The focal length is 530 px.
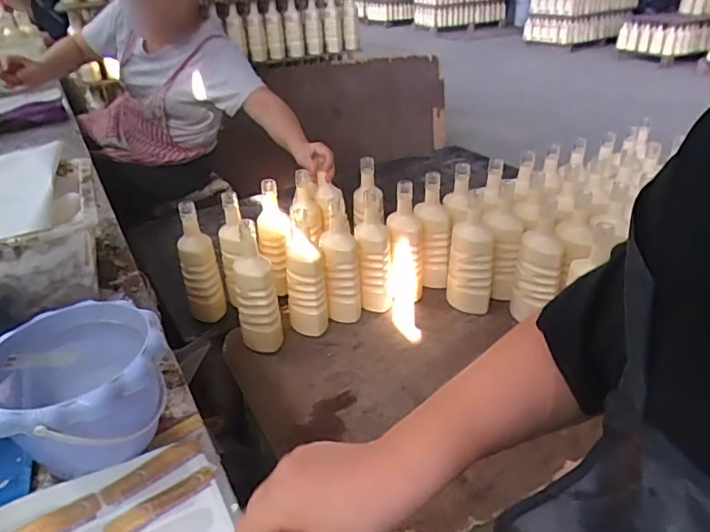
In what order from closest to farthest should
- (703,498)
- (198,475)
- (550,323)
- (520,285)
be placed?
(703,498) < (550,323) < (198,475) < (520,285)

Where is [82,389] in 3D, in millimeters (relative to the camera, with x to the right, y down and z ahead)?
(-267, 121, 516)

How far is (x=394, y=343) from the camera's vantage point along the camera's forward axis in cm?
104.1

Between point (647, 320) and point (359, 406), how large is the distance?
70.3 centimetres

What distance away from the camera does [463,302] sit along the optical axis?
44.41 inches

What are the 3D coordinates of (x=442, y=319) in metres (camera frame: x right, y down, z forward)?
(0.183, 0.112, 1.125)

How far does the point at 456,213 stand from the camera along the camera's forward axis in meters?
1.180

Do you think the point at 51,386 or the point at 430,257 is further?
the point at 430,257

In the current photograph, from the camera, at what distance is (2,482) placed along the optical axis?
0.472 meters

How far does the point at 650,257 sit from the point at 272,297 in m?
0.778

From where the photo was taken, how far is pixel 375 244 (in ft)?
3.494

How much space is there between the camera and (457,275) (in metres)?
1.103

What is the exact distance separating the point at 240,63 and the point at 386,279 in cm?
74.1

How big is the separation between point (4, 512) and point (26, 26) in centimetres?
247.2

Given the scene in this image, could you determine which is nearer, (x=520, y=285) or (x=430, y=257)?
(x=520, y=285)

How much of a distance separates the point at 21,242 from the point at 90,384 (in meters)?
0.206

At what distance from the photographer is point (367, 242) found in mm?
1060

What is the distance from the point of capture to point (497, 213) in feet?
3.618

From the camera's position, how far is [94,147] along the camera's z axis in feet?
5.504

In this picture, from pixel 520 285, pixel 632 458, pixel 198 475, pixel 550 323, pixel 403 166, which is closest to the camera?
pixel 632 458

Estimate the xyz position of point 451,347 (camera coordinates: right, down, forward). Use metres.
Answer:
(0.187, 0.158, 1.038)

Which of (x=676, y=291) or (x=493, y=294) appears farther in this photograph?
(x=493, y=294)

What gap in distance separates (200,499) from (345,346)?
617 mm
